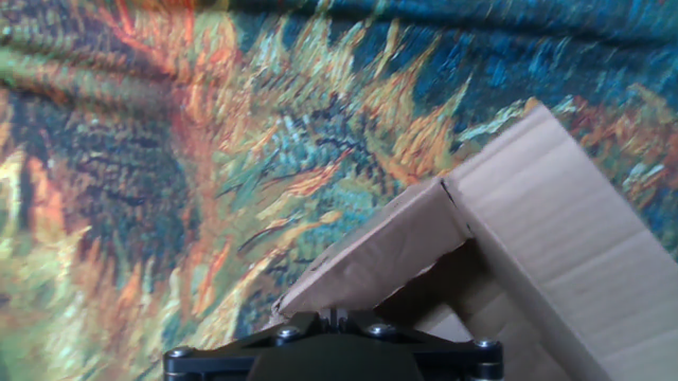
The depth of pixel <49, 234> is 376 mm.
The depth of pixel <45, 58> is 373 mm.
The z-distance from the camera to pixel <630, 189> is 382 mm.
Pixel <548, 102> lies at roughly 383 mm from the camera.
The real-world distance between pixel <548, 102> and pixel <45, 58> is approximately 396 mm.
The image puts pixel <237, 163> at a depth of 379 mm.
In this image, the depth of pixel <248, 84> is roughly 379 mm.
